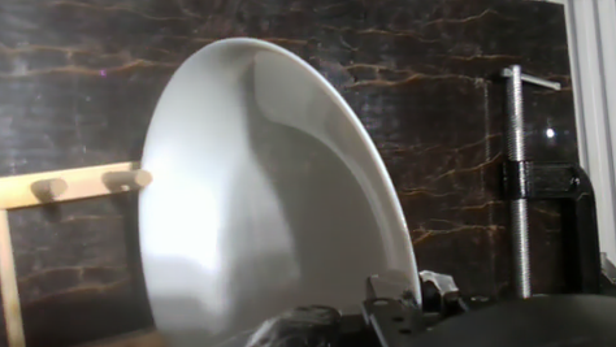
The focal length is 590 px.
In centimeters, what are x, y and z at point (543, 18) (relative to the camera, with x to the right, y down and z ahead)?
(26.0, -17.0, 64.7)

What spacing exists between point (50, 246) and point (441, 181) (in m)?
0.34

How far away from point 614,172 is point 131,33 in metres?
0.56

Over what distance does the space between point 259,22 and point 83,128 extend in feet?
0.53

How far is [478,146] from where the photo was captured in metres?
0.58

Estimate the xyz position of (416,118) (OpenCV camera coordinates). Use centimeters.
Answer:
(10.1, -5.1, 54.8)

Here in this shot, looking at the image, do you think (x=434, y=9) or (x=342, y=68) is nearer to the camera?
(x=342, y=68)

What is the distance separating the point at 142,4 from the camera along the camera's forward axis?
42.7 cm

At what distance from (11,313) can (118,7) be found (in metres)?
0.22

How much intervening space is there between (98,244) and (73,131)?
7.8 centimetres

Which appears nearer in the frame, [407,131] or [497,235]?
[407,131]

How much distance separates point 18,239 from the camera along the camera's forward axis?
0.38 metres

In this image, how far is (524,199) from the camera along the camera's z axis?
582mm

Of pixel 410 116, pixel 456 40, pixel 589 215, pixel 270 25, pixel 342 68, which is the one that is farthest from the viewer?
pixel 589 215

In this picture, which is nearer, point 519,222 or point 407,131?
point 407,131

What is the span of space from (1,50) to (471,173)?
41.6 centimetres

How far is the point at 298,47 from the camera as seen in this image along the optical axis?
0.49m

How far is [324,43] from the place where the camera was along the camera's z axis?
1.649 ft

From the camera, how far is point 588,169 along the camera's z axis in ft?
2.19

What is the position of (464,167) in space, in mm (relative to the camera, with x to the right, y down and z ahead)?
(152, -6, 573)

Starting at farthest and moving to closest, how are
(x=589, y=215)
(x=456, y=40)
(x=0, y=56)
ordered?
(x=589, y=215) → (x=456, y=40) → (x=0, y=56)

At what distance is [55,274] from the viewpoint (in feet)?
1.27

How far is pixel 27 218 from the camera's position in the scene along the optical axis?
38.1 centimetres
